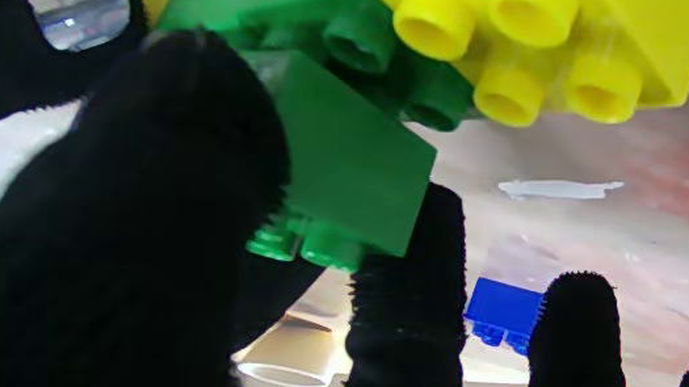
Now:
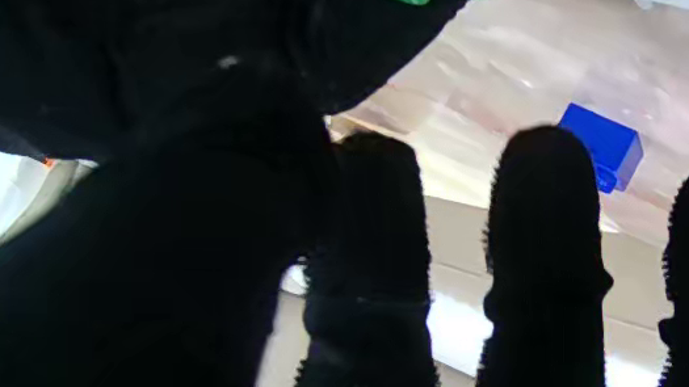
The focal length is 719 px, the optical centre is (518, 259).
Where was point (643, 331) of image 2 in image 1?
out of view
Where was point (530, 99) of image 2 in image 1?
hidden
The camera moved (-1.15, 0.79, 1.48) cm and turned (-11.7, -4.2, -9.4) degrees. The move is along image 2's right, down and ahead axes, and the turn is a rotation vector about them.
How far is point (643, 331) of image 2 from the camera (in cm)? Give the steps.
In image 1: out of view, so can't triangulate
Depth ~ 50.0 cm
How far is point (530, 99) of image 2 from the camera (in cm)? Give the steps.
In image 1: hidden, so can't triangulate
Depth ~ 32.5 cm
